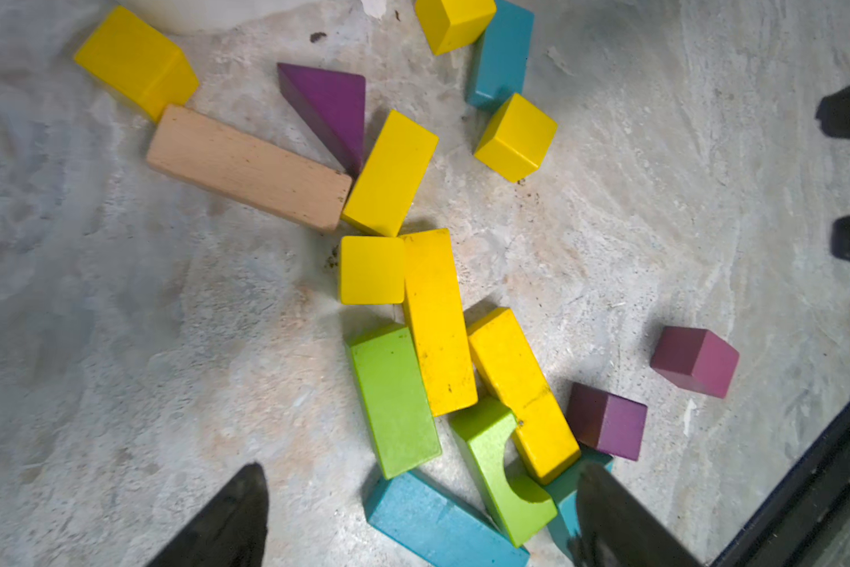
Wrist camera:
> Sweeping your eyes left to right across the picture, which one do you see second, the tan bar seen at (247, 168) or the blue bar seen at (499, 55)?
the blue bar
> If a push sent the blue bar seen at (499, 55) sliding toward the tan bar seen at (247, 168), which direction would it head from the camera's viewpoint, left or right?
left
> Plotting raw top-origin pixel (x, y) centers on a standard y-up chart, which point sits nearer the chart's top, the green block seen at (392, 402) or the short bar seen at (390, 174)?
the green block
